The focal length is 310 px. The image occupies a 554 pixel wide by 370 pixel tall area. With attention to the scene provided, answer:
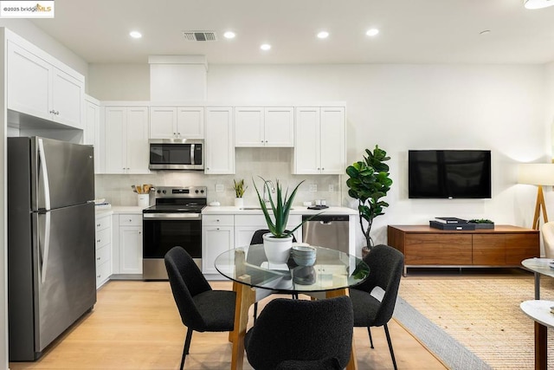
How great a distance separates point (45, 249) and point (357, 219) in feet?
12.4

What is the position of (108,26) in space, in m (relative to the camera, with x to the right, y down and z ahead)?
(-1.86, -1.75, 3.44)

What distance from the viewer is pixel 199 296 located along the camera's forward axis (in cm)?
226

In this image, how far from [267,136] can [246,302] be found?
272cm

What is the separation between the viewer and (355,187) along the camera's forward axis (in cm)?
416

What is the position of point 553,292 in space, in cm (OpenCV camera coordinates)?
(315, 122, 355)

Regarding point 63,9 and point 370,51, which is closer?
point 63,9

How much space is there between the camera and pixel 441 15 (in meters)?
3.24

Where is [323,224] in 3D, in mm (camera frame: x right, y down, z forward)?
(590, 507, 3965)

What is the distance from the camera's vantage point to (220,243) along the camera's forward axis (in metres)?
3.97

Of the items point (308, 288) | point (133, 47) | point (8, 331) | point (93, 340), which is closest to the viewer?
point (308, 288)

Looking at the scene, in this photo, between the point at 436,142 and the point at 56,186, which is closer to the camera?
the point at 56,186

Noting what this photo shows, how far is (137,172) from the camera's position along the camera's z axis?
4230 mm

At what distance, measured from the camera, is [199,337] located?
8.68ft

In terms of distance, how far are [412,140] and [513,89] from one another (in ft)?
5.55

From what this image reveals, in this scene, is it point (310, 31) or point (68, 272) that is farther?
point (310, 31)

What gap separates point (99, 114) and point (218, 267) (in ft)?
10.7

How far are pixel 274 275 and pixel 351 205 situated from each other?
300 cm

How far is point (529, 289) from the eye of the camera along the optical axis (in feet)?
12.1

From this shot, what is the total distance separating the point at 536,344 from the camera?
1874 millimetres

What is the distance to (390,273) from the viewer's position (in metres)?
2.13

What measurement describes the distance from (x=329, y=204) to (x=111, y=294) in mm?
3028

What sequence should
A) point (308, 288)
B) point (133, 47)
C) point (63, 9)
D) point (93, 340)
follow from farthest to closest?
point (133, 47) > point (63, 9) > point (93, 340) > point (308, 288)
